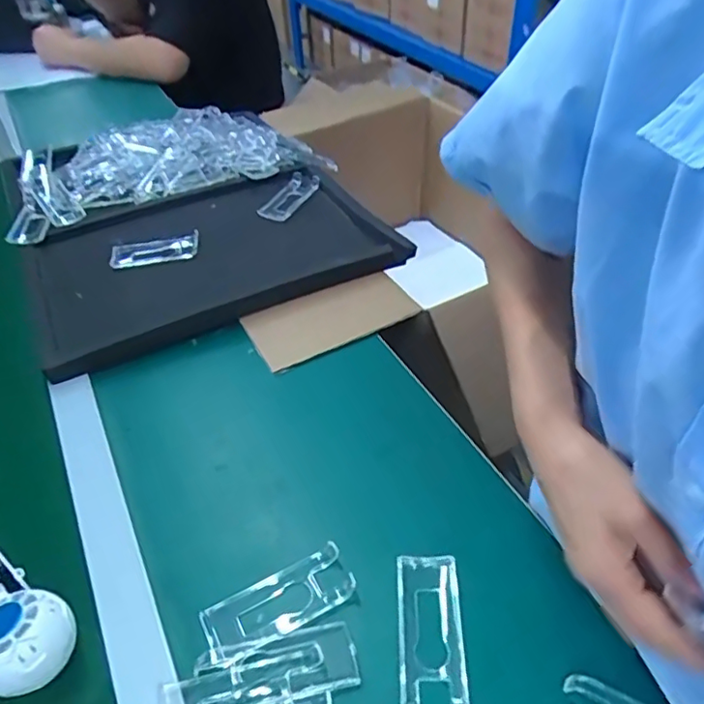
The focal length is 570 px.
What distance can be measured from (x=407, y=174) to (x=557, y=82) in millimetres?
965

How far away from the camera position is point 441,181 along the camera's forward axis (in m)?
1.16

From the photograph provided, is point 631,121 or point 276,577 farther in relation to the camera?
point 276,577

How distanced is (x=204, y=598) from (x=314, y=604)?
0.08 m

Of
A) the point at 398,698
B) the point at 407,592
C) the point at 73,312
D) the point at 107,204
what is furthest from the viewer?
the point at 107,204

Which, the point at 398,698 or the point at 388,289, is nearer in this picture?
the point at 398,698

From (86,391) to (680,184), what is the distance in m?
0.59

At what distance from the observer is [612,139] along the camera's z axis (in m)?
0.23

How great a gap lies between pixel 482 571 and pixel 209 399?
31.2 centimetres

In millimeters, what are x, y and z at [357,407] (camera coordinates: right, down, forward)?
(5, 56, 580)

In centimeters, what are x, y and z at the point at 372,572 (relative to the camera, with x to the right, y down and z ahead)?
(1.6, 17.1, 44.3)

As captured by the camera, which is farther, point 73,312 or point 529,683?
point 73,312

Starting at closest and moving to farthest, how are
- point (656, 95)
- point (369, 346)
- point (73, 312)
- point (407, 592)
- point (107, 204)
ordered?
point (656, 95)
point (407, 592)
point (369, 346)
point (73, 312)
point (107, 204)

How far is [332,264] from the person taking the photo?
2.241ft

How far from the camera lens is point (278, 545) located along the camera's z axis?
0.47 metres

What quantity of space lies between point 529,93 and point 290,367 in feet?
1.29

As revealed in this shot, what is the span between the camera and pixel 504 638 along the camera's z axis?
0.41m

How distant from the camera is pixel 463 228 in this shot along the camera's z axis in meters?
1.17

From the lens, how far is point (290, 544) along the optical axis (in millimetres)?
464

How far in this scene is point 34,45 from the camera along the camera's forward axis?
1.55 meters

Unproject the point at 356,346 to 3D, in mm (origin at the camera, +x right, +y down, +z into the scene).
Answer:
(5, -6, 632)

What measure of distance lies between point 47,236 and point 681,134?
800 millimetres

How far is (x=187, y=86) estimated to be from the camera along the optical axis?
1.33m
